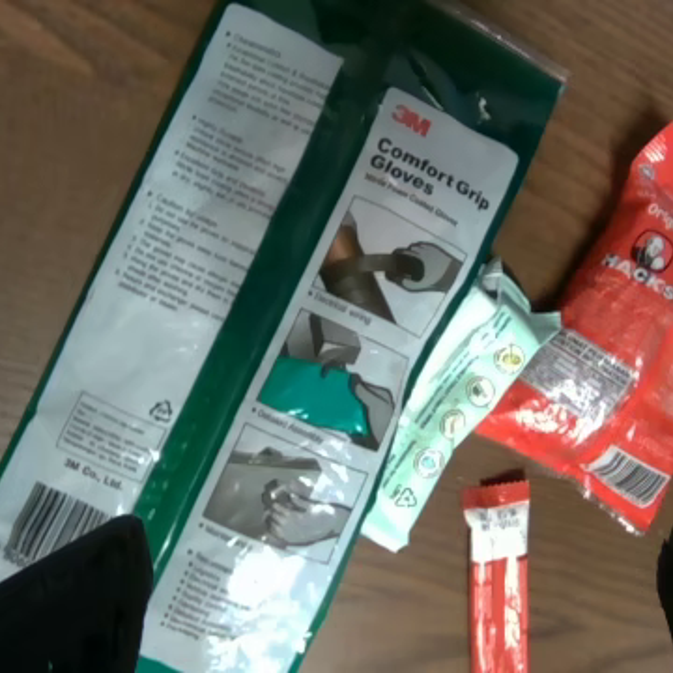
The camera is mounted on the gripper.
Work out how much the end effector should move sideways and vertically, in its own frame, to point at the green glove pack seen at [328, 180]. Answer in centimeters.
Left by 2.7cm; up by 2.4cm.
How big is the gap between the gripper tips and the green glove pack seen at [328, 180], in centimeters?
16.7cm.
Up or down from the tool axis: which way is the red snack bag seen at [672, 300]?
Down.
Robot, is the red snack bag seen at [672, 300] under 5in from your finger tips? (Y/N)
N.
